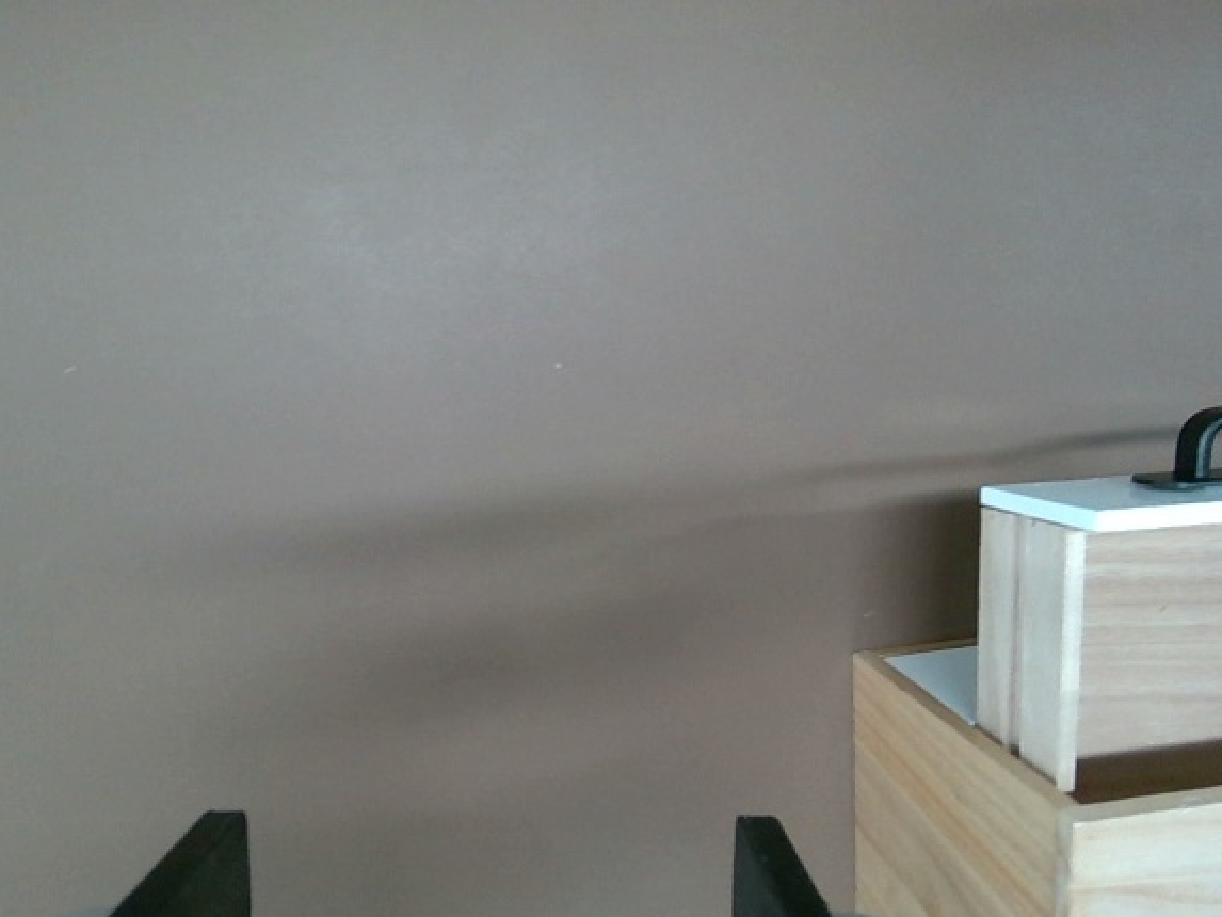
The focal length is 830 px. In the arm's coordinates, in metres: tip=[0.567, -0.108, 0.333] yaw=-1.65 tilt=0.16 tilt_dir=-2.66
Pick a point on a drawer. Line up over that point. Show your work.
Drawer: pixel (1137, 619)
Spot straight below the gripper: (481, 502)
Offset right in the picture ~ 0.326 m
Offset up in the picture ~ -0.046 m
Picture right, in the arm's axes = (cos(yaw), sin(yaw)) = (cos(-1.65), sin(-1.65)) = (-0.079, -0.997)
Picture up, in the arm's axes = (-sin(yaw), cos(yaw)) = (0.997, -0.079)
Move = offset right * picture right + offset up * picture up = 0.326 * (-0.079, -0.997) + (-0.046) * (0.997, -0.079) = (-0.072, -0.321) m
Goal = tip + move = (0.567, -0.108) + (-0.072, -0.321) = (0.495, -0.429) m
Distance to move = sqrt((-0.072)**2 + (-0.321)**2) = 0.329 m
Lined up already (within 0.02 m)? 0.329 >= 0.02, so no
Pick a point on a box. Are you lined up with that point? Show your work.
Box: pixel (945, 787)
Spot straight below the gripper: (481, 502)
Offset right in the picture ~ 0.243 m
Offset up in the picture ~ -0.143 m
Picture right, in the arm's axes = (cos(yaw), sin(yaw)) = (cos(-1.65), sin(-1.65)) = (-0.079, -0.997)
Picture up, in the arm's axes = (-sin(yaw), cos(yaw)) = (0.997, -0.079)
Move = offset right * picture right + offset up * picture up = 0.243 * (-0.079, -0.997) + (-0.143) * (0.997, -0.079) = (-0.162, -0.231) m
Goal = tip + move = (0.567, -0.108) + (-0.162, -0.231) = (0.405, -0.339) m
Distance to move = sqrt((-0.162)**2 + (-0.231)**2) = 0.282 m
Lined up (within 0.02 m)? 0.282 >= 0.02, so no
